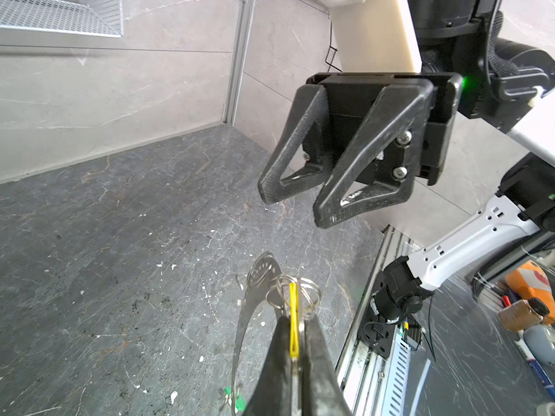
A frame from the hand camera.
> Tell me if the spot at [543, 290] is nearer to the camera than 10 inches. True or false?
false
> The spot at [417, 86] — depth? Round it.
Roughly 4 inches from the viewpoint.
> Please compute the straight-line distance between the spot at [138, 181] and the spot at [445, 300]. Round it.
About 34 inches apart.
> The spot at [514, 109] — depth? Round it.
Somewhere near 7 inches.
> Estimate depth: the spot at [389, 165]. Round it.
Close to 5 inches.
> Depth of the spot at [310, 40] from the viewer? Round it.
It's 26 inches away.
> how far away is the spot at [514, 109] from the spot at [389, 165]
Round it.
I get 6 inches.
